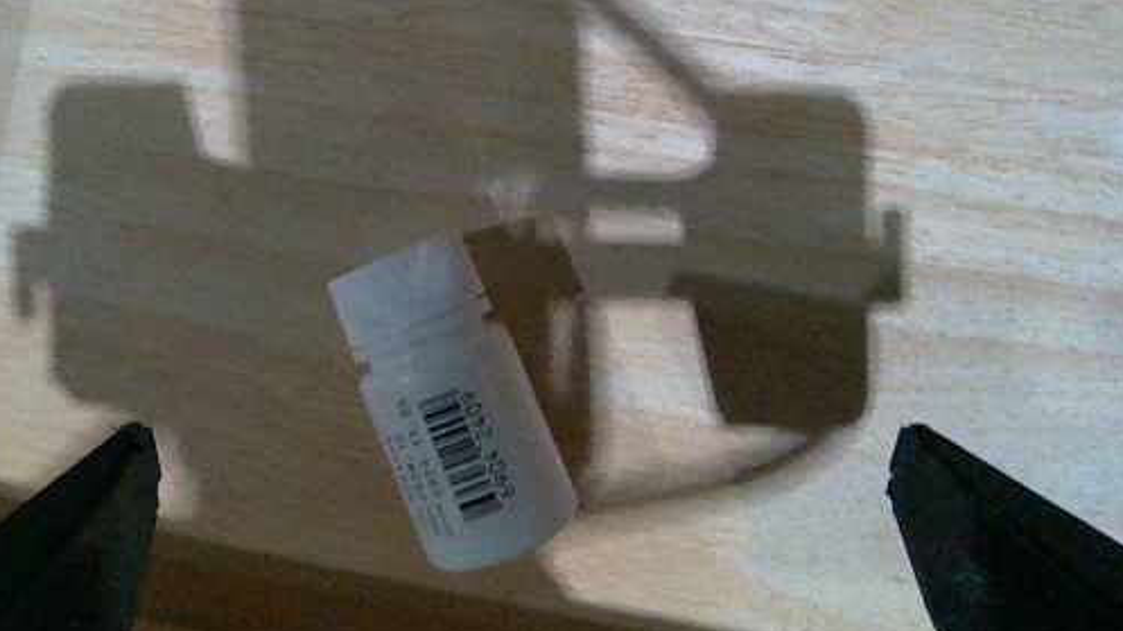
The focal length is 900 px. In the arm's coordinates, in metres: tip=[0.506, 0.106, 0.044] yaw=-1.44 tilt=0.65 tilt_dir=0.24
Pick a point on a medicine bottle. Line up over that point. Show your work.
Medicine bottle: pixel (450, 408)
Going straight down, the gripper lands at: (514, 431)
Offset right in the picture ≈ -0.010 m
Offset up in the picture ≈ 0.004 m
Picture right, in the arm's axes = (cos(yaw), sin(yaw)) = (cos(-1.44), sin(-1.44)) = (0.130, -0.991)
Picture up, in the arm's axes = (-sin(yaw), cos(yaw)) = (0.991, 0.130)
Move = offset right × picture right + offset up × picture up = -0.010 × (0.130, -0.991) + 0.004 × (0.991, 0.130) = (0.003, 0.010) m
New position = tip + move = (0.506, 0.106) + (0.003, 0.010) = (0.509, 0.116) m
Length of the move = √(0.003² + 0.010²) = 0.010 m
Lined up before moving (within 0.02 m)? 0.010 < 0.02, so yes
